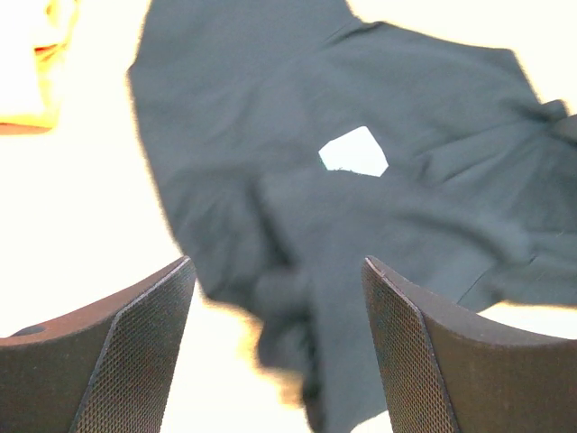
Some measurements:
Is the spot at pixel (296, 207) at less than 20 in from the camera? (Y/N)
Y.
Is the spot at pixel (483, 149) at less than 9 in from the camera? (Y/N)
N.
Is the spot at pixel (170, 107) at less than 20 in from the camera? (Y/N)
Y.
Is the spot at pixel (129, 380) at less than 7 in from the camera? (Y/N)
Y.
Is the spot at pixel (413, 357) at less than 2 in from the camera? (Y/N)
N.
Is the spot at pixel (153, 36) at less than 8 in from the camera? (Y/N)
N.
